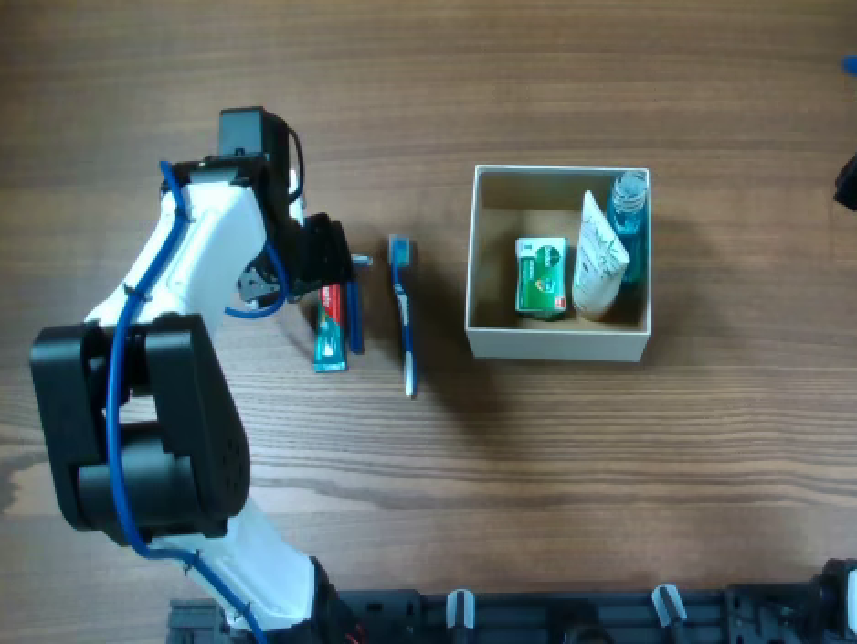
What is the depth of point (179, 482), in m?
0.471
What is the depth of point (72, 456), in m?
0.466
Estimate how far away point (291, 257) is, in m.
0.761
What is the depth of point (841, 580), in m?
0.700
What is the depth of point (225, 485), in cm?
48.2
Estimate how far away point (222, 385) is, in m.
0.492
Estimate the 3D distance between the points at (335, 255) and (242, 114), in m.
0.160
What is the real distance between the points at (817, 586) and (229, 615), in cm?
48.3
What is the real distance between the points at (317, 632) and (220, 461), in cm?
26.7
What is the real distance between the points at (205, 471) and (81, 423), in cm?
7.2
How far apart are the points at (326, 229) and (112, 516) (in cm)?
40.2
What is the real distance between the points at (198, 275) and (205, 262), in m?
0.017
